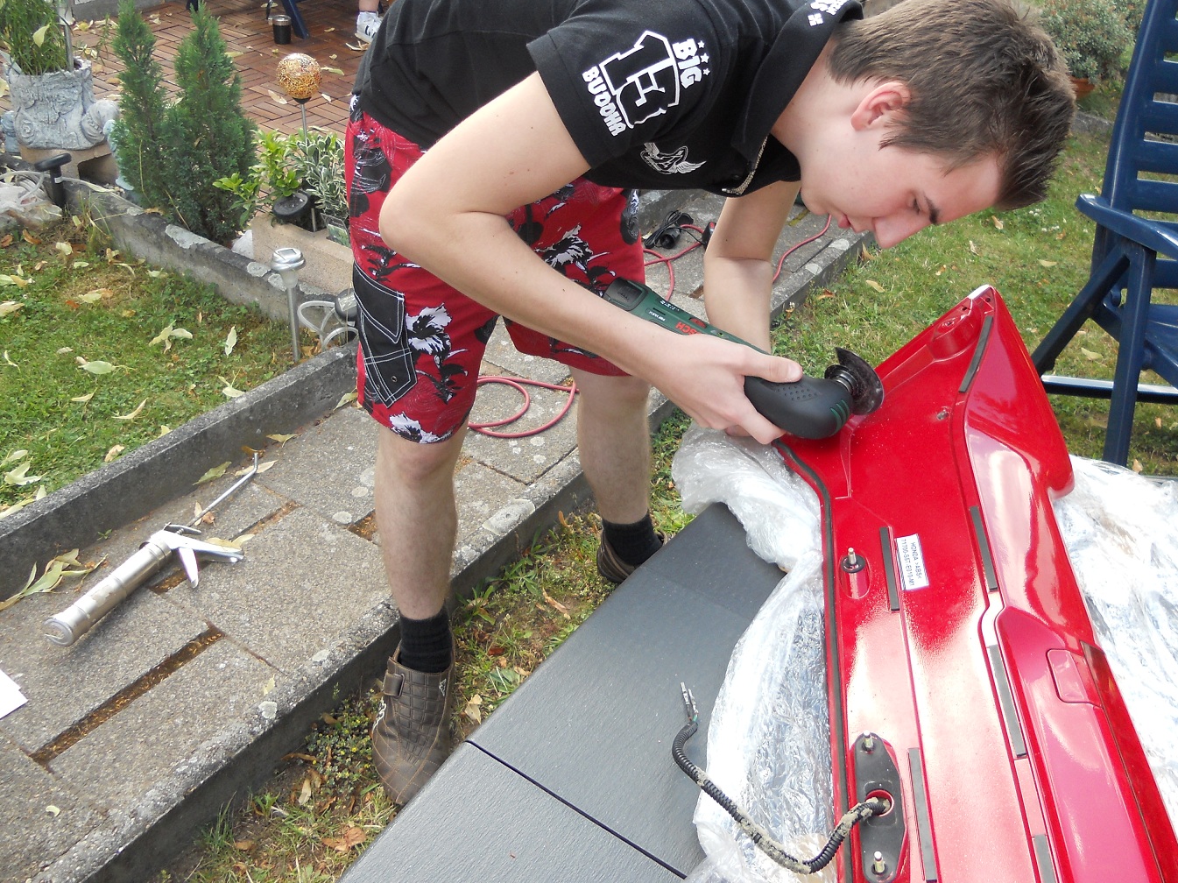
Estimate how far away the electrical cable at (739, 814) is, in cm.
88.6
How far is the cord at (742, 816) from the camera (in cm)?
88.6
